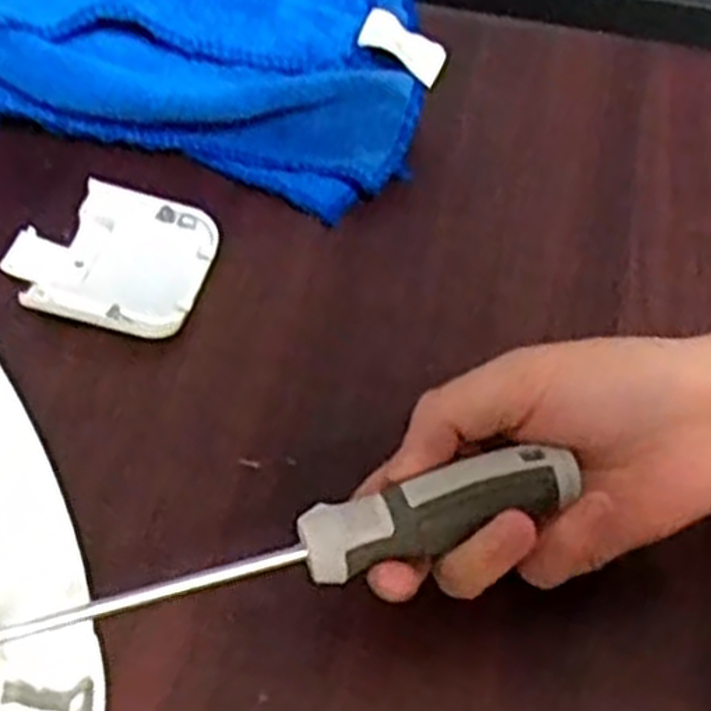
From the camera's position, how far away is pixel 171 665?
0.328 metres

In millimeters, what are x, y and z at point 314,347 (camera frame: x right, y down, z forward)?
(-16, -2, 422)

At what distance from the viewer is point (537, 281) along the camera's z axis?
45.4 centimetres

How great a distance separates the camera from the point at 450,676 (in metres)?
0.324

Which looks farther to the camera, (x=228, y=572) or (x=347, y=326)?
(x=347, y=326)

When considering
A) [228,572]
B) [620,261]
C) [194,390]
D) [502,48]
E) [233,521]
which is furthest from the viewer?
[502,48]

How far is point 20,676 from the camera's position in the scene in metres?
0.325

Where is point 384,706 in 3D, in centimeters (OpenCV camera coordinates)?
(0.9, 11.1, 31.8)

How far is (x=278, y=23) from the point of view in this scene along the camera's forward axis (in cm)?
48.8

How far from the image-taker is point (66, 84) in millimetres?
470

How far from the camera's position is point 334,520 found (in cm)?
30.4

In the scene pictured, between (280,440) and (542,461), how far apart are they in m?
0.116

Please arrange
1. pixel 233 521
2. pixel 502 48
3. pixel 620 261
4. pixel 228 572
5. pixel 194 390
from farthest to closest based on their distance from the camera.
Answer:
pixel 502 48 > pixel 620 261 > pixel 194 390 > pixel 233 521 > pixel 228 572

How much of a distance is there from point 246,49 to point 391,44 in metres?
0.066

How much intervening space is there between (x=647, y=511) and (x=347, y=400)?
0.434 feet

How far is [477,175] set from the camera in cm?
49.8

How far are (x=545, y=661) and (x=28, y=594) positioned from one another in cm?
16.8

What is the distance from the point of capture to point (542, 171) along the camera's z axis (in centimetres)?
49.9

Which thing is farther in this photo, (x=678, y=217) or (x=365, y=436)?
(x=678, y=217)

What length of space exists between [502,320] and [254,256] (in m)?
0.107

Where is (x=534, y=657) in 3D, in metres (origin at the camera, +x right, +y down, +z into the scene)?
(0.059, 0.099, 0.329)
